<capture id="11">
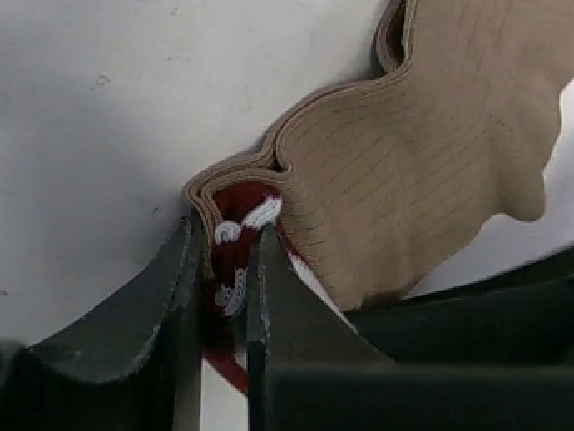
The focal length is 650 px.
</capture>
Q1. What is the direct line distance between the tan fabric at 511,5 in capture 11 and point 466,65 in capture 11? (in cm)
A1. 2.2

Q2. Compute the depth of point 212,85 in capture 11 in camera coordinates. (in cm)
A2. 13.9

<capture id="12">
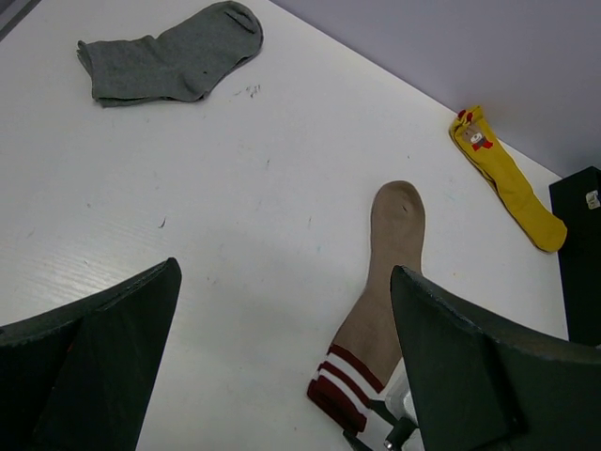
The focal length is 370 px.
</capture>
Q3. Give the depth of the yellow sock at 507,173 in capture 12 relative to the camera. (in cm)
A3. 60.7

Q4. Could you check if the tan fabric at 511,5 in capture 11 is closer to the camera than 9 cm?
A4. Nope

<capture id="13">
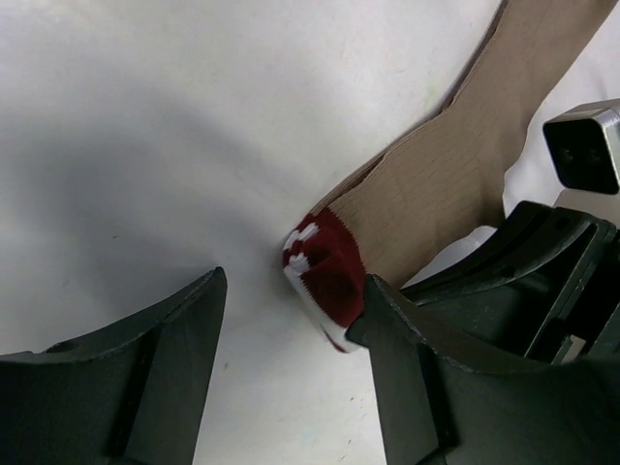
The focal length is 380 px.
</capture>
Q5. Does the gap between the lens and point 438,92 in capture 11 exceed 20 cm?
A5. Nope

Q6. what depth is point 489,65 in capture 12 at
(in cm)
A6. 54.3

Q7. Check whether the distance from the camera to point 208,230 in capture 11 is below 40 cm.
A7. Yep

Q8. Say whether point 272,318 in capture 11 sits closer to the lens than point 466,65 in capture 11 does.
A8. Yep

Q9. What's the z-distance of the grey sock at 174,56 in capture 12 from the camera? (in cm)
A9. 43.4

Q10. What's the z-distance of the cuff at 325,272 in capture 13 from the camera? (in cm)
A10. 15.7

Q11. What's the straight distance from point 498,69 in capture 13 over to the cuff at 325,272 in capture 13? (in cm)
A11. 15.0

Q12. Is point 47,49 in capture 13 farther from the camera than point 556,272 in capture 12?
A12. Nope

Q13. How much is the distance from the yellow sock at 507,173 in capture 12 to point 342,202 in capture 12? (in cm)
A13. 32.8

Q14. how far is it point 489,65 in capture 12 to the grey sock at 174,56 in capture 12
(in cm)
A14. 44.9

